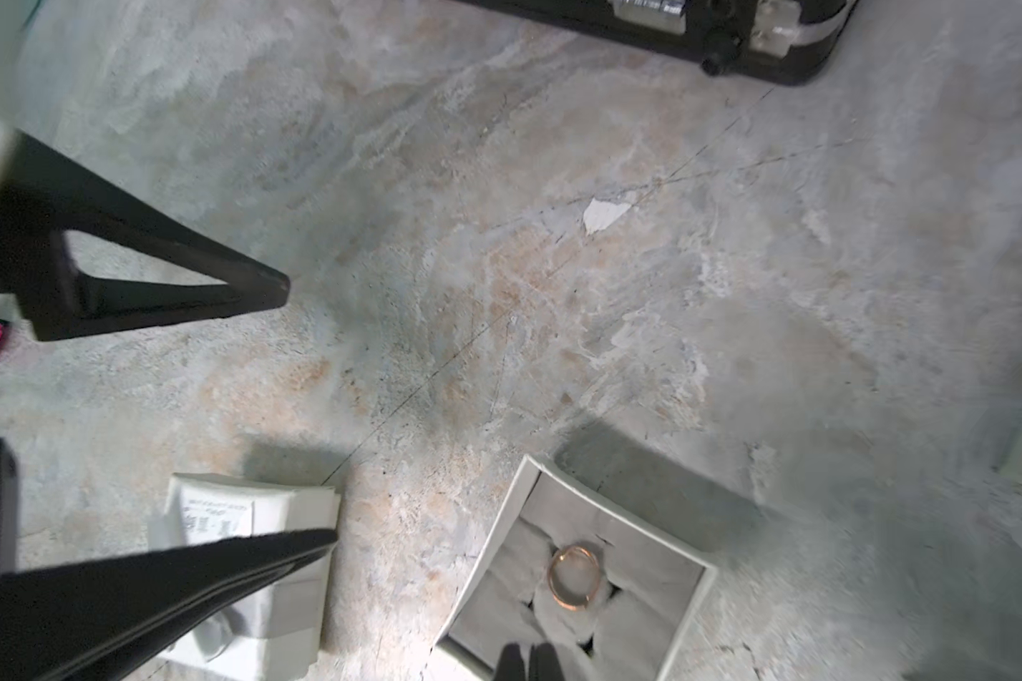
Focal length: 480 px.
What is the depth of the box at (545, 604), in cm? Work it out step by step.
Real size ≈ 7.3 cm
Edges: (473, 570), (670, 665)
Size in the image = √((670 − 473)² + (665 − 570)²) = 219 px
Distance from the camera = focal length × real size ÷ size in the image = 480 × 7.3 ÷ 219 = 16.0 cm
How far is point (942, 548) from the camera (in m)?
0.160
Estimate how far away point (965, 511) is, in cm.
16.0
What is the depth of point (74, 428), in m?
0.310
